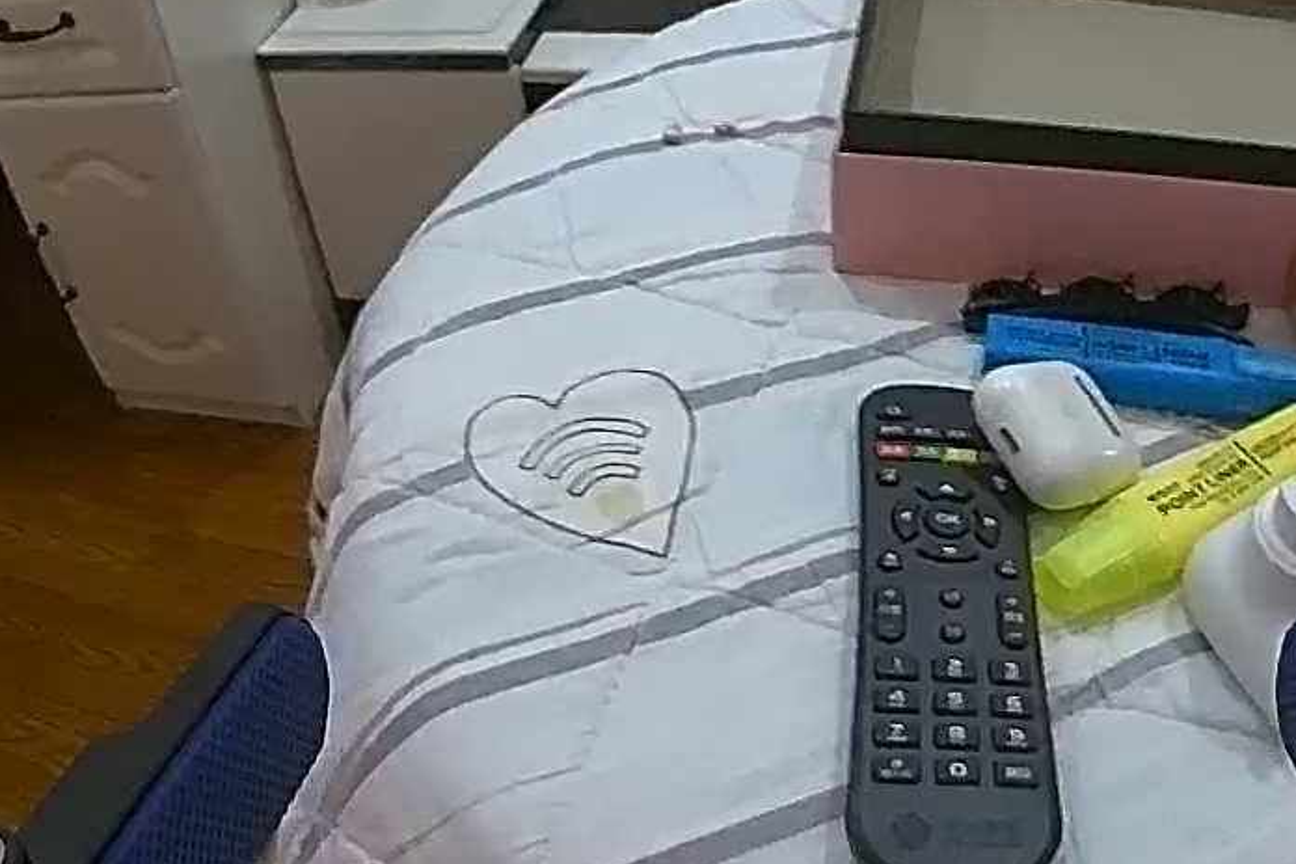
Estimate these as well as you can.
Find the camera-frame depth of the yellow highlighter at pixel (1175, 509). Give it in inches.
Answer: 11.0 in
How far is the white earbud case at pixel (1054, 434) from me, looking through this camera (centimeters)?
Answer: 28.5 cm
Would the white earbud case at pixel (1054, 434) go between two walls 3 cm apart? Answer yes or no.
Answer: no
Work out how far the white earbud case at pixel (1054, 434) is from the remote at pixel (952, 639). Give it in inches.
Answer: 2.5 in
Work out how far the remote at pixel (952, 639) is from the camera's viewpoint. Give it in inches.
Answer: 9.8 in
